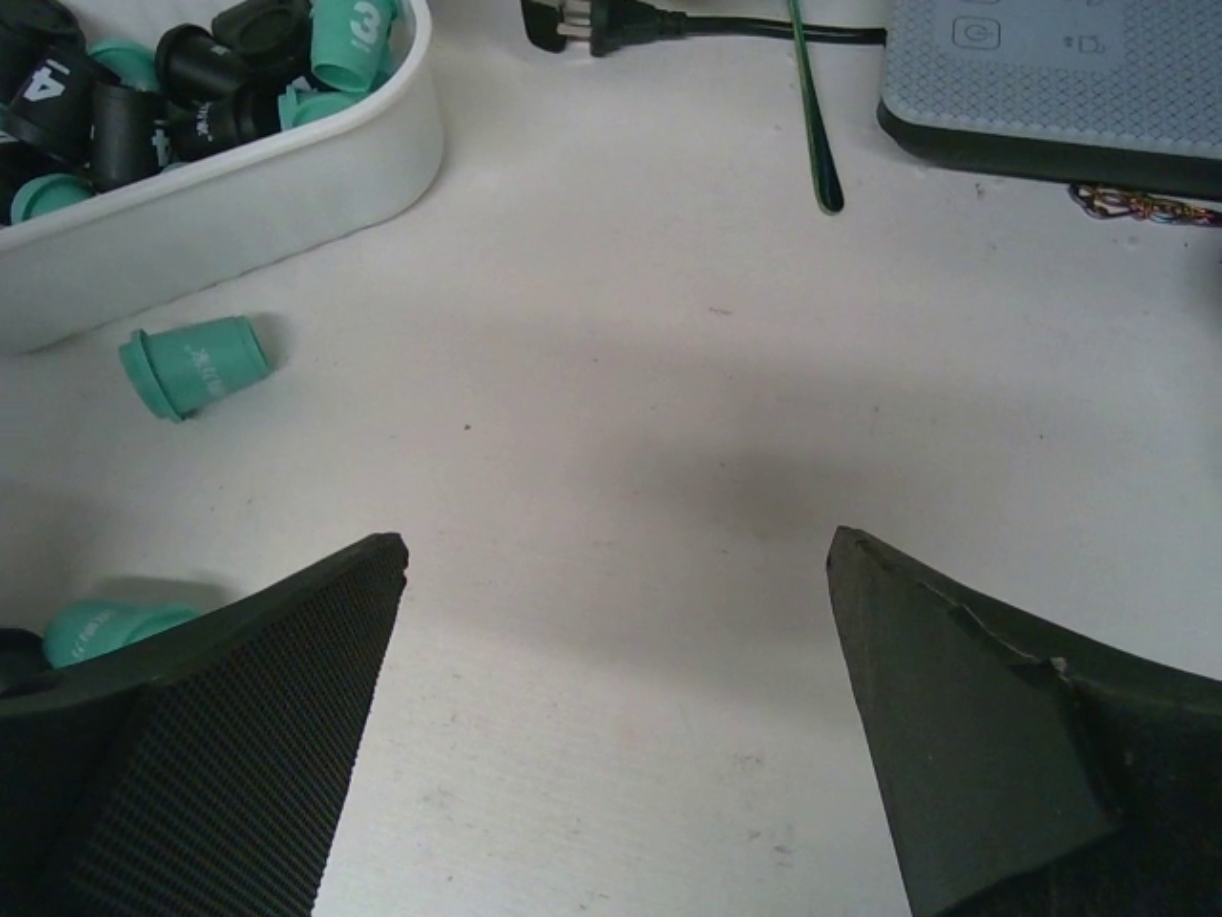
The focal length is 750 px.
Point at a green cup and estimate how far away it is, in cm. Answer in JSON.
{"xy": [180, 371], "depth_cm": 26.8}
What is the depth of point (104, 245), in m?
0.265
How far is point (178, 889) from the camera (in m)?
0.078
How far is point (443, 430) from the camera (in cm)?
28.1
